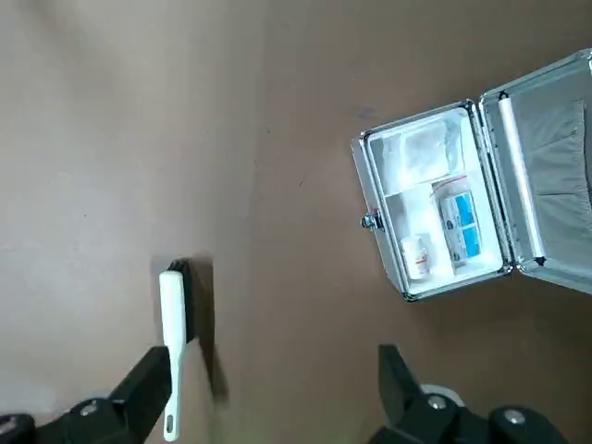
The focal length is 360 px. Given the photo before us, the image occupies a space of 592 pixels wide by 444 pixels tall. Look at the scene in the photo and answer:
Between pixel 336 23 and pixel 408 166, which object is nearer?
pixel 408 166

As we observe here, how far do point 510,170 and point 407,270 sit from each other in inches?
7.44

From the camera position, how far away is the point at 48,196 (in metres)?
0.619

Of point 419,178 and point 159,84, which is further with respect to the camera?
point 159,84

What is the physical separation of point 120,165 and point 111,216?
3.62 inches

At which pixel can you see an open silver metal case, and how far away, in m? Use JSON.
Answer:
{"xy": [453, 222], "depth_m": 0.512}

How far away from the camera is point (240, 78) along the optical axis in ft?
1.915

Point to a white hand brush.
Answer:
(174, 342)

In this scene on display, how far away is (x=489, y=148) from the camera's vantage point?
47.6 cm

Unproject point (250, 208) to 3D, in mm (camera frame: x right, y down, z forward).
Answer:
(-80, -26, 611)

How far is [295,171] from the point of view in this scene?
1.972 feet

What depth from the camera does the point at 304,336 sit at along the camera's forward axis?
63.9cm

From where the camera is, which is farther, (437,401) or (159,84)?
(159,84)

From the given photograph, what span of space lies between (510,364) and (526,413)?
2.193ft

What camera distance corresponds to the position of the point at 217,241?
621 mm

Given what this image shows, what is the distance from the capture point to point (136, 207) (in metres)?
0.618

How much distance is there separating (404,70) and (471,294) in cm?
39.6

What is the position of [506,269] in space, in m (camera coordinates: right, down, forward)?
(0.291, 0.064, 0.495)

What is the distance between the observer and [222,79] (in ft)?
1.918
